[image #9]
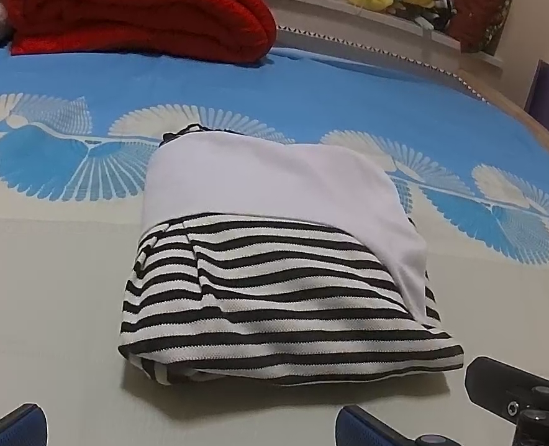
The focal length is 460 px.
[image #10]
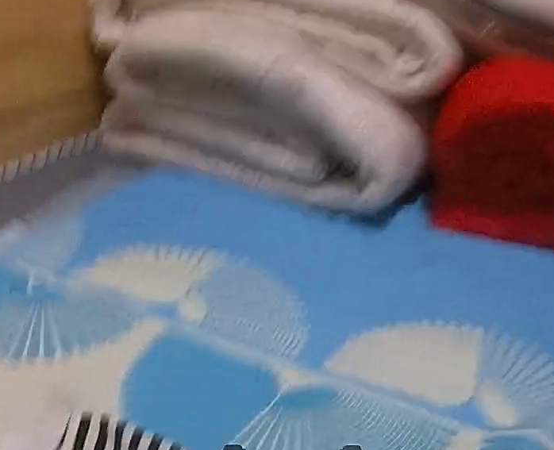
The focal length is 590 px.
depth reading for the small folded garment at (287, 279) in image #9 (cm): 31.5
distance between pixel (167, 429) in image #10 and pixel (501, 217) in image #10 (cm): 56.9
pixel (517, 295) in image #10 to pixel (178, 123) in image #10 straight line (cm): 58.3
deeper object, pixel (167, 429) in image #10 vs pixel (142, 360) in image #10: pixel (142, 360) in image #10
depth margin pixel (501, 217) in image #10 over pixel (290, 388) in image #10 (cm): 30.9
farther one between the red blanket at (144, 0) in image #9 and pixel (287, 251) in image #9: red blanket at (144, 0) in image #9
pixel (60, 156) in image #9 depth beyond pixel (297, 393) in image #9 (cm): 20.6
